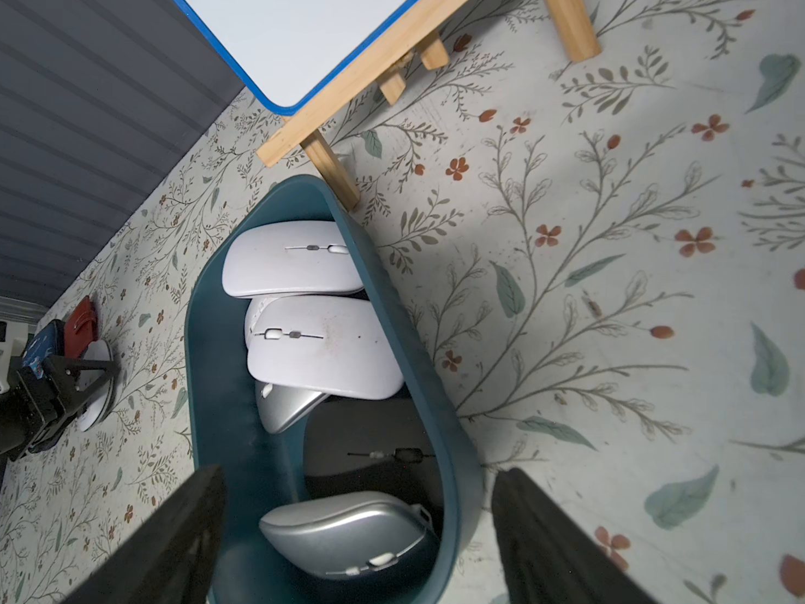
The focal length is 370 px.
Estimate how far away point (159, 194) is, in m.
0.585
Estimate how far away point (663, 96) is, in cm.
19.4
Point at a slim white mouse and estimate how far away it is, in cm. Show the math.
Position in the image: (285, 258)
Opposite edges: (290, 221), (292, 293)
Apparent span = sqrt((292 - 290)**2 + (293 - 221)**2) = 72 px
Real span ~ 5.3 cm
Depth = focal length * real span / apparent span = 370 * 5.3 / 72 = 27.2 cm
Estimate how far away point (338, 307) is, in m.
0.242
